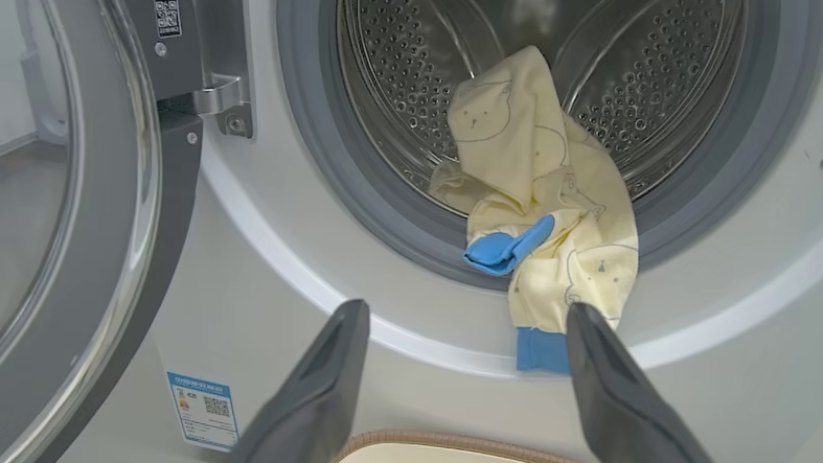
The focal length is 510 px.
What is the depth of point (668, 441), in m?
0.069
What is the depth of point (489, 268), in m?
0.369
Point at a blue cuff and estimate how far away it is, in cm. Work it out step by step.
Pixel: (496, 253)
Edges: (468, 264), (547, 237)
Size in the image = sqrt((547 - 468)**2 + (264 - 237)**2) = 83 px
Actual size ~ 6.3 cm
Distance = focal length * actual size / size in the image = 510 * 6.3 / 83 = 38.7 cm
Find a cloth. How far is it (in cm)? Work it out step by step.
Pixel: (533, 180)
Edges: (466, 250), (619, 173)
Size in the image = sqrt((619 - 466)**2 + (250 - 173)**2) = 171 px
Actual size ~ 13.8 cm
Distance = focal length * actual size / size in the image = 510 * 13.8 / 171 = 41.2 cm
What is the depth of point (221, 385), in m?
0.482
